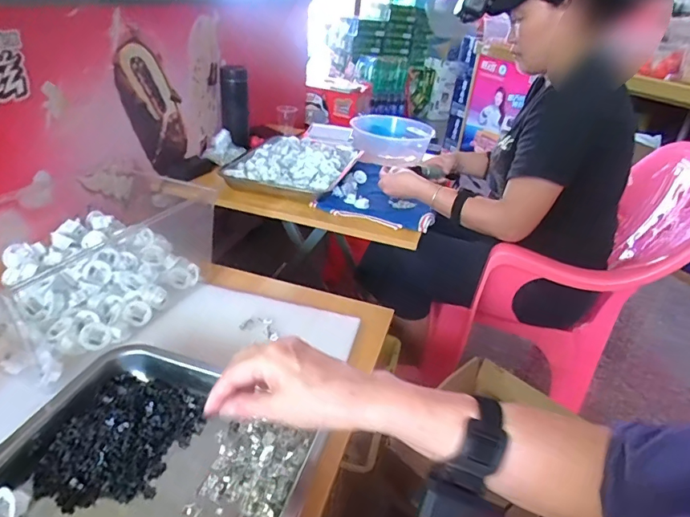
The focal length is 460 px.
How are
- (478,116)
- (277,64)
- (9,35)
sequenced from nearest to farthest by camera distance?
(9,35) < (277,64) < (478,116)

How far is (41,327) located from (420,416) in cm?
49.0

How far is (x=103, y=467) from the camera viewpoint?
43.8 cm

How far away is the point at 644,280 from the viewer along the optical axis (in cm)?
89.8

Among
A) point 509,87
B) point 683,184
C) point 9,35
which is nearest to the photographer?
point 9,35

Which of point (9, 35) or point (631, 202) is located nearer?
point (9, 35)

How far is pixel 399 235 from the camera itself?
0.963m

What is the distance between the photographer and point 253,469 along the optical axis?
17.94 inches

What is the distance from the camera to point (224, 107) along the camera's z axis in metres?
1.242

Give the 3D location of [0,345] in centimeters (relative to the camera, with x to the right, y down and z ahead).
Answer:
(-41.7, 10.5, 55.8)

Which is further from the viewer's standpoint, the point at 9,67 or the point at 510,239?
the point at 510,239

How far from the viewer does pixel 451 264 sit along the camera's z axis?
43.37 inches

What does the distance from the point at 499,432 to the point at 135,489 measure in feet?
1.106

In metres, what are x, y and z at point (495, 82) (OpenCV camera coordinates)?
(0.757, -0.886, 2.323)

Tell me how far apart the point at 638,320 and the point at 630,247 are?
638mm

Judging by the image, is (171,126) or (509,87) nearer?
(171,126)

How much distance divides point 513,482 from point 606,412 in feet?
3.670

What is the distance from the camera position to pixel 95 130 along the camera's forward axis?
874mm

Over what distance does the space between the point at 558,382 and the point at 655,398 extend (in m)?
0.424

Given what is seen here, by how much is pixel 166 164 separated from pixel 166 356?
67.7cm

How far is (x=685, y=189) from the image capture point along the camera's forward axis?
1.011 meters

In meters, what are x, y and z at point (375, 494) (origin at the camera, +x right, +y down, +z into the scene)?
(0.047, 0.360, 0.705)

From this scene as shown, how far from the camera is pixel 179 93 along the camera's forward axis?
42.48 inches
